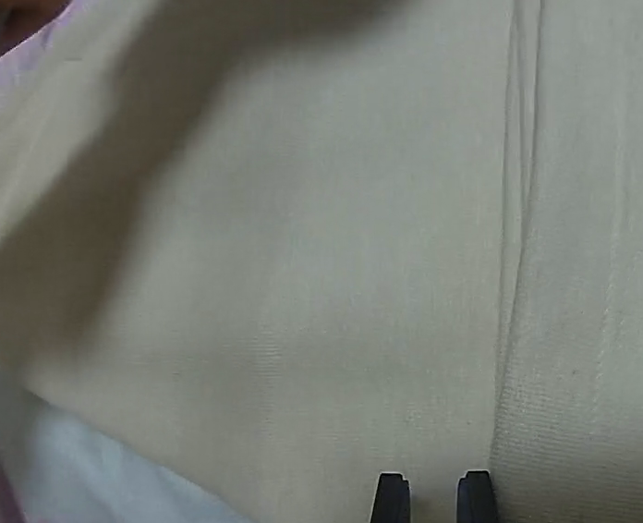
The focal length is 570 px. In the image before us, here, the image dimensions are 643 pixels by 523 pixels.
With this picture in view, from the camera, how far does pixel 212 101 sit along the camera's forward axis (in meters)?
0.21

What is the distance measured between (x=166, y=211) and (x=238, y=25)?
0.08 meters

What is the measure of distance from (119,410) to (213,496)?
0.05 m

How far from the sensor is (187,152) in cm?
20.3

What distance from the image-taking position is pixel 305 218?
165mm

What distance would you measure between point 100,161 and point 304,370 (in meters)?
0.14

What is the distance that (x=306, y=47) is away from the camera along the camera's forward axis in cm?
19.3

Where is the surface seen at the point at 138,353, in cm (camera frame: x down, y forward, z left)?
(2.9, 18.7, 6.3)

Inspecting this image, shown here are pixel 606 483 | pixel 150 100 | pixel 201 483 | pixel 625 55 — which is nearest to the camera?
pixel 606 483

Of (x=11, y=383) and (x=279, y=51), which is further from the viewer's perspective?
(x=11, y=383)

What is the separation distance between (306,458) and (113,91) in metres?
0.19

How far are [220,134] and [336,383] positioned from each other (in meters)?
0.10

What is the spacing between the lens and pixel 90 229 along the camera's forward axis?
21.5 centimetres

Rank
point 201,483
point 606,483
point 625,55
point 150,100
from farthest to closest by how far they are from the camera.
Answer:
1. point 150,100
2. point 201,483
3. point 625,55
4. point 606,483

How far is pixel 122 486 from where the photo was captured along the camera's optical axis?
0.609ft

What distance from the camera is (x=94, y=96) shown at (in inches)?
9.84

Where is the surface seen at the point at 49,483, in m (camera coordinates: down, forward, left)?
(0.088, 0.212, 0.121)

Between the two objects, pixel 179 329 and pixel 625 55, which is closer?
pixel 625 55

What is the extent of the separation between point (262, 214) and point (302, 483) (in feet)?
0.26

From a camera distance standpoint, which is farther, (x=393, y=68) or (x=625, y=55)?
(x=393, y=68)

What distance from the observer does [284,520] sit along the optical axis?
0.14m

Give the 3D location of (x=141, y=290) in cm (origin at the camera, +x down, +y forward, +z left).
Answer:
(0.9, 19.4, 6.3)

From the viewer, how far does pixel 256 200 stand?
17.8 cm
